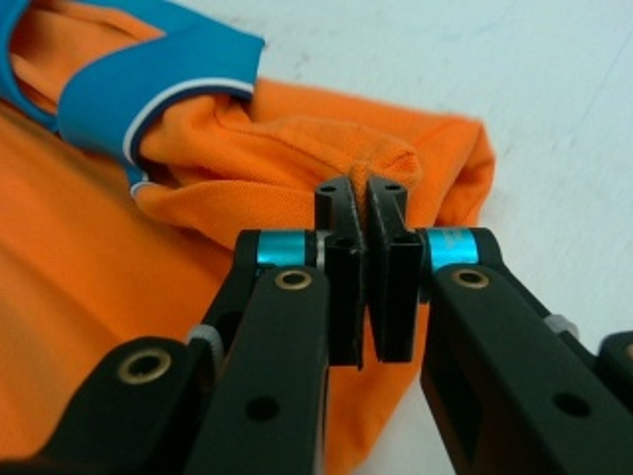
Given 8.6 cm, is pixel (386, 380) nearer the camera than that?
Answer: no
Q: distance between pixel (386, 380) and pixel (598, 224)?
Answer: I get 11.2 cm.
Which of pixel (206, 382) and pixel (295, 54) is at the greater distance from the camera?
Answer: Pixel (295, 54) is further away.
